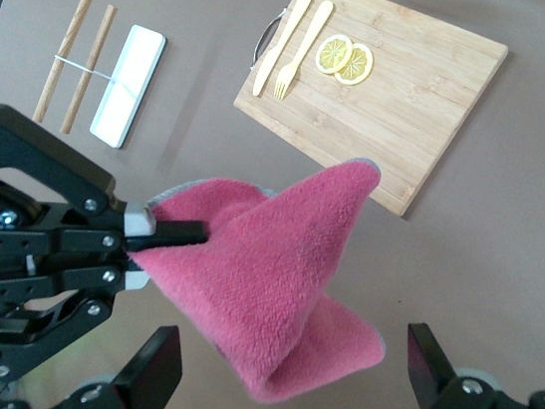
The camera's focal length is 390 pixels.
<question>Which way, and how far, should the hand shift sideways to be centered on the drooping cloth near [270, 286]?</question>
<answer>Left: 0.5 inches</answer>
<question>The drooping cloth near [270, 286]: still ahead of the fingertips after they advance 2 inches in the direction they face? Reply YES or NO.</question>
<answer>NO</answer>
